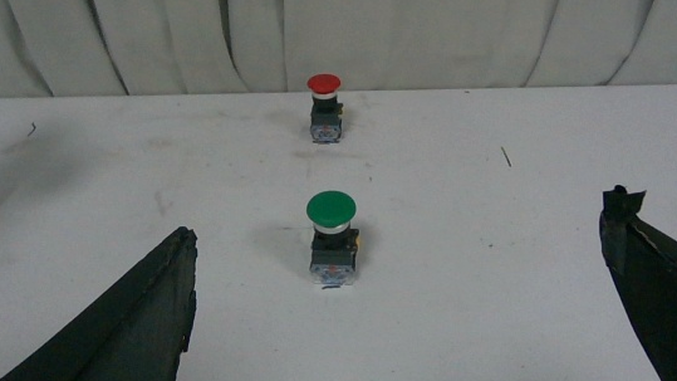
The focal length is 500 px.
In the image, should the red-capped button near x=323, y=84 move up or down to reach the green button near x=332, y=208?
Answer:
down
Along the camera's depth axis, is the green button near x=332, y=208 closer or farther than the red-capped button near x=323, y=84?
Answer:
closer
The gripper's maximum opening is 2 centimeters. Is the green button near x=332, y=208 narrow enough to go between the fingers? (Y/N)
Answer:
N.
